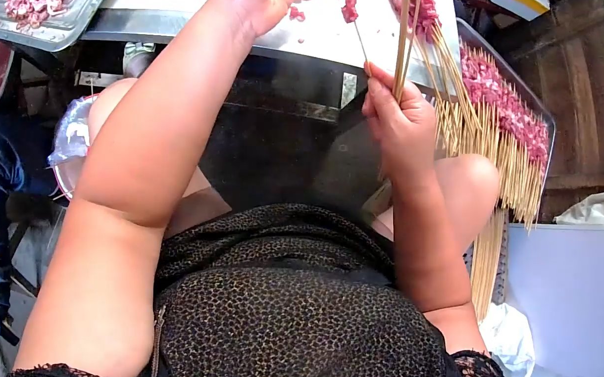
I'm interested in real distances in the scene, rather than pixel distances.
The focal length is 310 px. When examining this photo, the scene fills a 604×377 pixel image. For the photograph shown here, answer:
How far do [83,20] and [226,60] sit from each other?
0.20 metres

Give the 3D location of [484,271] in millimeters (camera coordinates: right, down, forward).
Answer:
(498, 235, 702)

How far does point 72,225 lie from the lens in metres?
0.19

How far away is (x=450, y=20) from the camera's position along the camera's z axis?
0.39 metres

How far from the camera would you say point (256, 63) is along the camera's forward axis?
835mm

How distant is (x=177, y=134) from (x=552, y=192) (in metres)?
1.05

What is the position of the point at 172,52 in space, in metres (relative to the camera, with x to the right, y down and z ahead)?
(-0.106, -0.111, 0.216)

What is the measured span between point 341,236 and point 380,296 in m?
0.17

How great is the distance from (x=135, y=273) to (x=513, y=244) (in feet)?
2.94

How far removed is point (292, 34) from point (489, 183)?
1.165 ft

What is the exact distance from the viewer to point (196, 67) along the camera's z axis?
0.725ft

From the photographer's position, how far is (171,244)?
1.041 feet

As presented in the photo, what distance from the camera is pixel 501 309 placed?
707mm

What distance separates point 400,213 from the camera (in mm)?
335

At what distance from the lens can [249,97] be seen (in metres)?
0.83

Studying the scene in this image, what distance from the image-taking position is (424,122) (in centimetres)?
28.3

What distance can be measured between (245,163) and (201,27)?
68.0 cm

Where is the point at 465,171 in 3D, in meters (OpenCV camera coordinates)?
(0.244, -0.022, 0.408)
